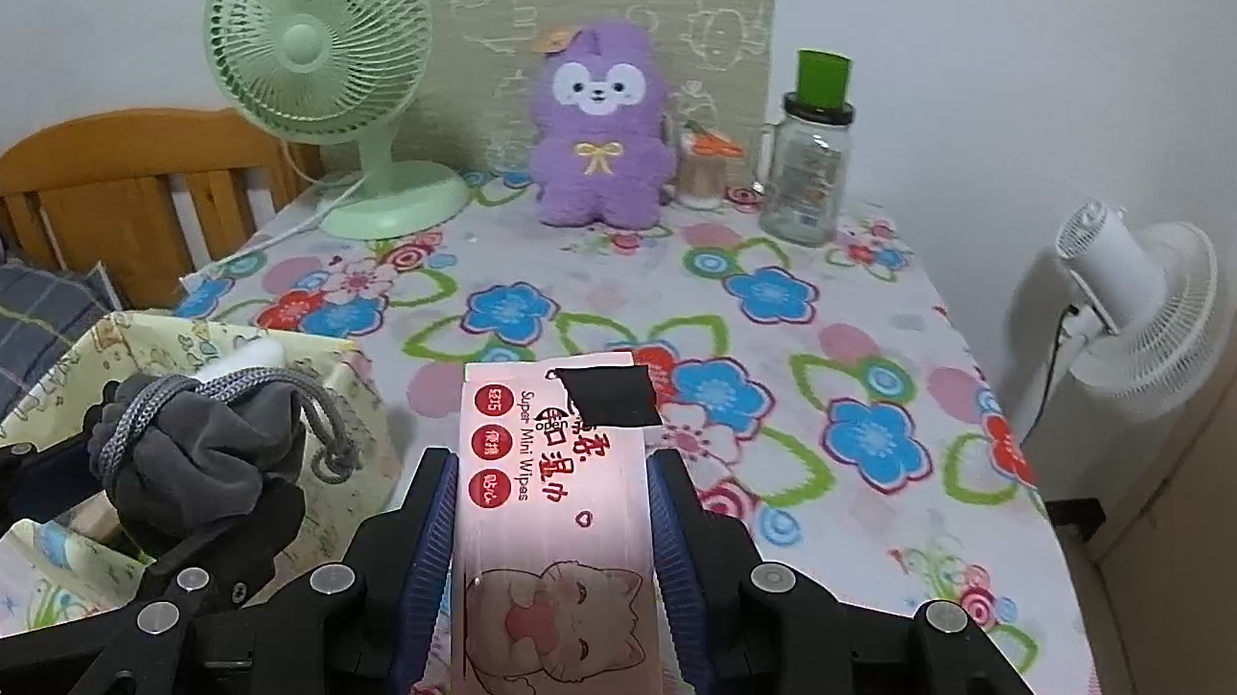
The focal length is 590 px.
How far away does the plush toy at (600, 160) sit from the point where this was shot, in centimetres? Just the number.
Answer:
54.2
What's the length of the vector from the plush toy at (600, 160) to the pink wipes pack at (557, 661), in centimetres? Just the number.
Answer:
49.6
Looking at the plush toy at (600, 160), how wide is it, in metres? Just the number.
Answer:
0.126
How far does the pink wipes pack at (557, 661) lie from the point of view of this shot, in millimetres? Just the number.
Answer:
95
